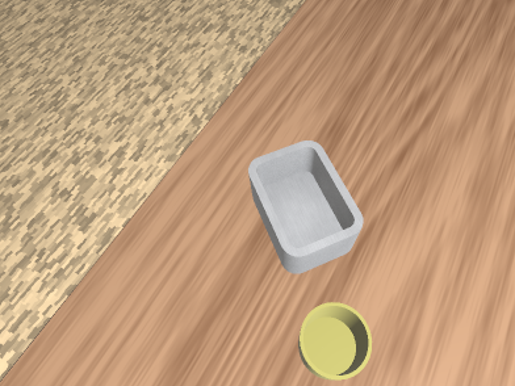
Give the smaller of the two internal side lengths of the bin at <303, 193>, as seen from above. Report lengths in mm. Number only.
62
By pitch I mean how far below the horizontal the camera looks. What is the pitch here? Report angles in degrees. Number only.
62
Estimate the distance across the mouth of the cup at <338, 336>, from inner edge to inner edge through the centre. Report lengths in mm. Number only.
49
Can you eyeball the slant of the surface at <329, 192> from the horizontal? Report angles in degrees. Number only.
88
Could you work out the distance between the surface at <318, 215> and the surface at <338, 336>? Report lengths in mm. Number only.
115
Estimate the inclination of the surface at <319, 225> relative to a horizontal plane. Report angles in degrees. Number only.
0
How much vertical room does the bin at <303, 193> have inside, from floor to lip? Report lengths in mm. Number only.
47
